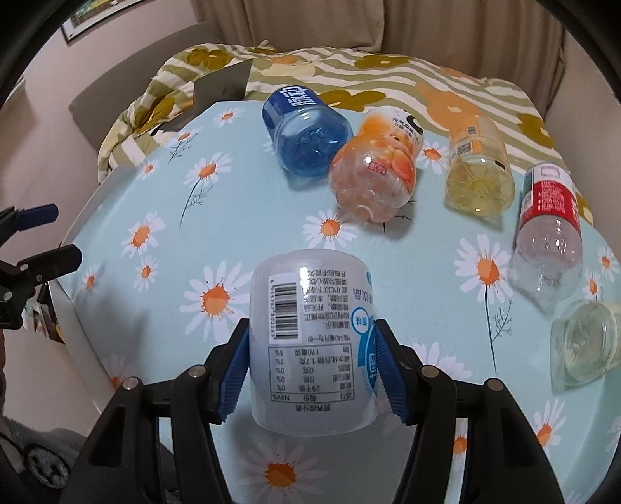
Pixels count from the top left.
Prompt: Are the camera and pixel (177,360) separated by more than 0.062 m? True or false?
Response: true

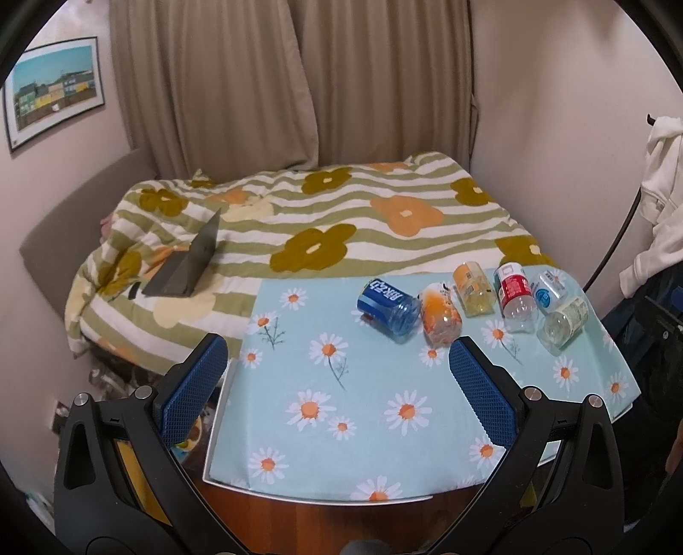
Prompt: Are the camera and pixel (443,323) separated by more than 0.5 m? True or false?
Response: false

